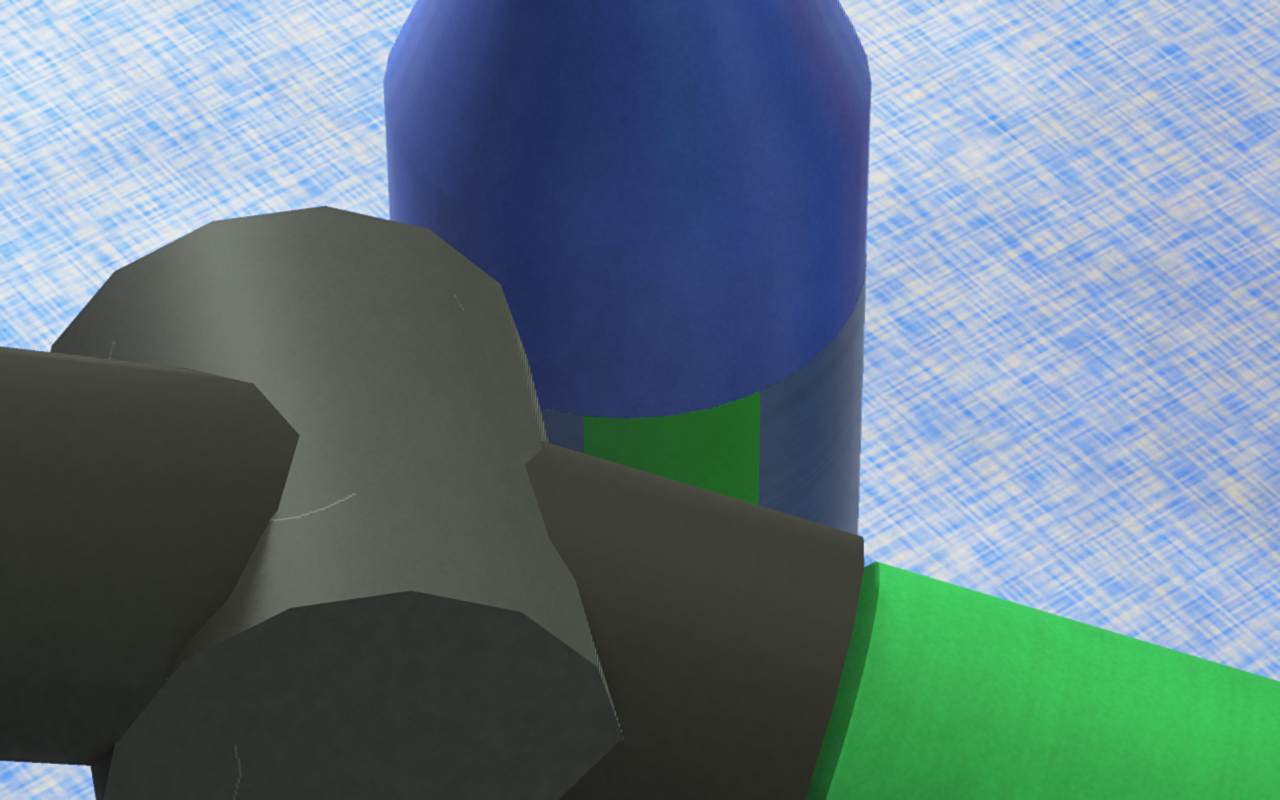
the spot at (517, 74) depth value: 33.9 inches.
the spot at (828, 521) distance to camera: 36.6 inches.
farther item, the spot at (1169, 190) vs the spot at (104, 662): The spot at (1169, 190).
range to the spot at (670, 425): 35.1 inches.
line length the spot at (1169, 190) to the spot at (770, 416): 10.8 inches.
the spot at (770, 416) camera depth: 35.4 inches.
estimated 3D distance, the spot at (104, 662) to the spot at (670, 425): 6.8 inches.
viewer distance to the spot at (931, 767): 30.4 inches.
